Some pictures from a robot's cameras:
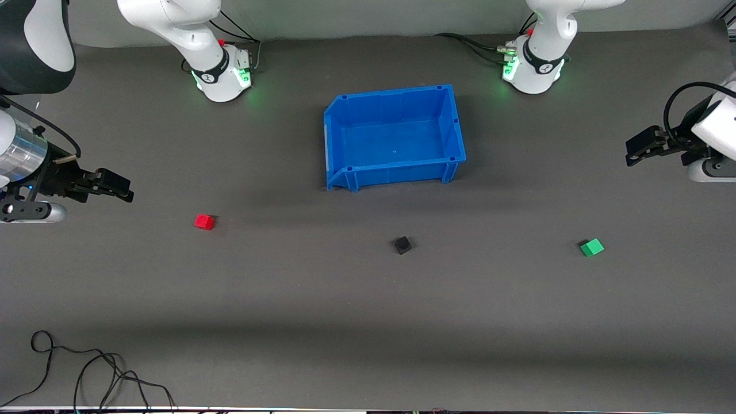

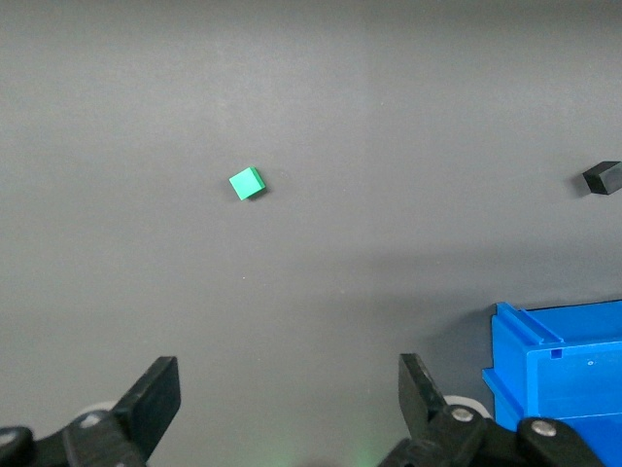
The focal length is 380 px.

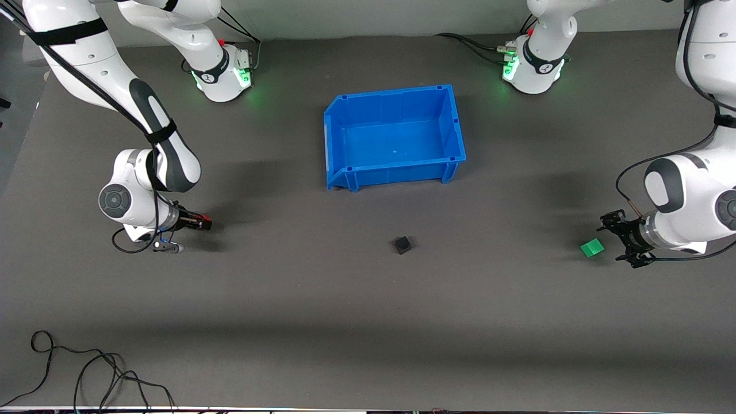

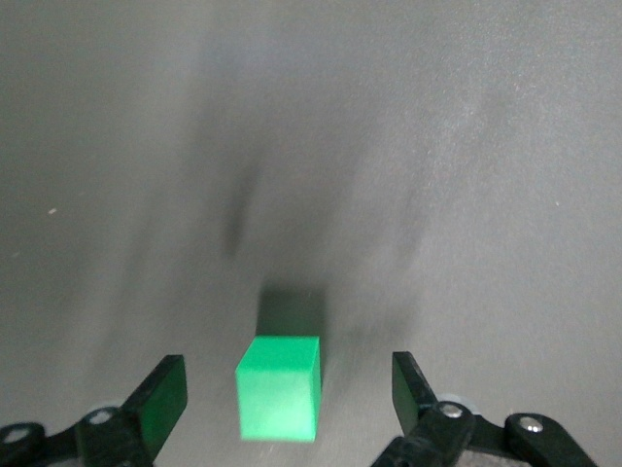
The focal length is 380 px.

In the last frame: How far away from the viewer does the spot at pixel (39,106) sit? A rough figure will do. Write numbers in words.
one hundred ninety-three millimetres

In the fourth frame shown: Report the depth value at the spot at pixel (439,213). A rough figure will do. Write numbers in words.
one hundred eighty-four millimetres

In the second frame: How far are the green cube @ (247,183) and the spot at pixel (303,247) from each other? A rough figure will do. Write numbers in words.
one hundred thirty-two millimetres

